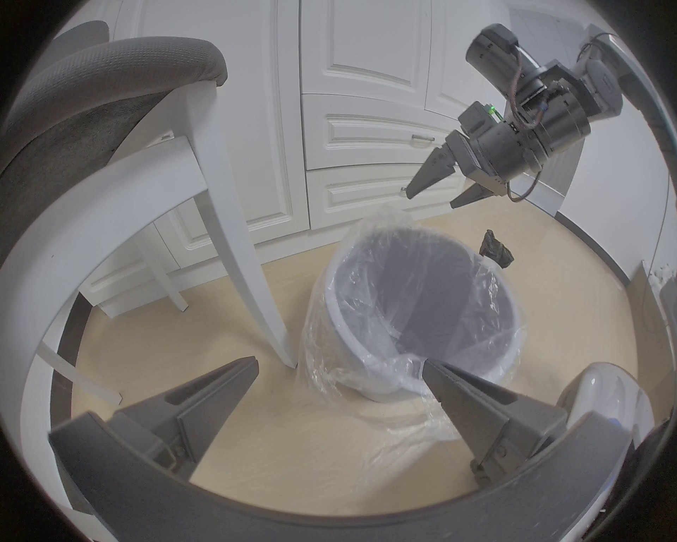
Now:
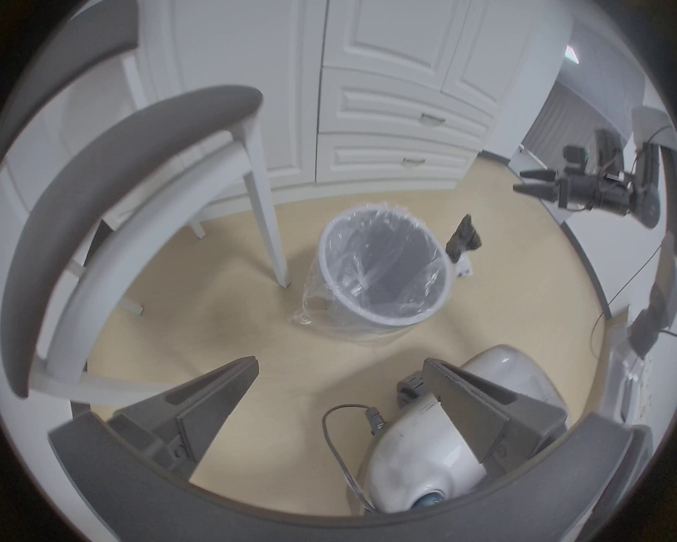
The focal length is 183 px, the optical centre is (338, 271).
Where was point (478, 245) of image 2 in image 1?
[510, 260]
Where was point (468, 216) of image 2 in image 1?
[489, 232]
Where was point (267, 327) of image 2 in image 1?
[276, 426]
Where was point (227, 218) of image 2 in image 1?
[212, 283]
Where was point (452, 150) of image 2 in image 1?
hidden
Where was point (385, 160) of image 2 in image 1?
[382, 193]
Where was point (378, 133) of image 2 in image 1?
[371, 163]
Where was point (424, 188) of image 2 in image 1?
[424, 218]
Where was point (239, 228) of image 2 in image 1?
[227, 295]
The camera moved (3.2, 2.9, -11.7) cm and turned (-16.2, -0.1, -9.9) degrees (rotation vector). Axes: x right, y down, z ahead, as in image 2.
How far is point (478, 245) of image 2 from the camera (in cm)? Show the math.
Match in image 1: (510, 260)
Lens distortion: too large to triangulate
Depth by eye ≈ 47.9 cm
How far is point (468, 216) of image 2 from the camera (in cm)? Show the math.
Match in image 1: (489, 232)
Lens distortion: too large to triangulate
Depth by eye ≈ 49.5 cm
